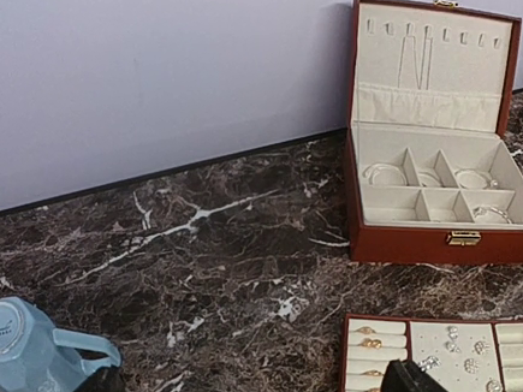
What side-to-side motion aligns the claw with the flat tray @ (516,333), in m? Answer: 0.263 right
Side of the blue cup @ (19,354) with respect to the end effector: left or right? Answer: left
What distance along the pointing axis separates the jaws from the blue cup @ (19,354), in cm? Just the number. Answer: 10.4
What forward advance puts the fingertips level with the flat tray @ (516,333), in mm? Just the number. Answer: 171
